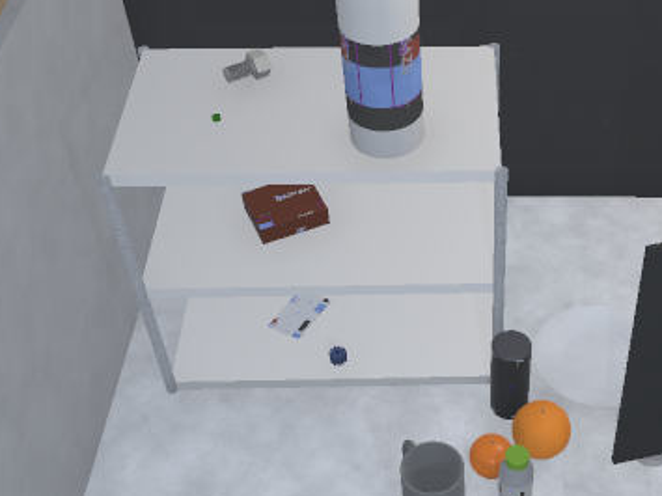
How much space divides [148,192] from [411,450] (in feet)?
2.122

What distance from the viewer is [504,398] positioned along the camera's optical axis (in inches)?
56.25

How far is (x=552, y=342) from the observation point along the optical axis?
5.054ft

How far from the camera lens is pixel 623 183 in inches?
68.60

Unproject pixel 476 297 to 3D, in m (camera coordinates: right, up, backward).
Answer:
(0.217, -0.074, -1.609)

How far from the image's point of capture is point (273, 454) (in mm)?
1466

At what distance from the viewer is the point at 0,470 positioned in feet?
3.981

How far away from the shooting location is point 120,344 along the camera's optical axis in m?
1.594

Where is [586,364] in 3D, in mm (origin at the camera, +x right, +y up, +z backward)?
(364, -167, -1513)

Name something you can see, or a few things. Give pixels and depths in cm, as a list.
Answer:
- bottle (515,482): 130.3 cm
- bolt (248,68): 138.7 cm

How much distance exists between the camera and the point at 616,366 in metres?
1.505

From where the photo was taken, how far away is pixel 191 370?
156.4 cm
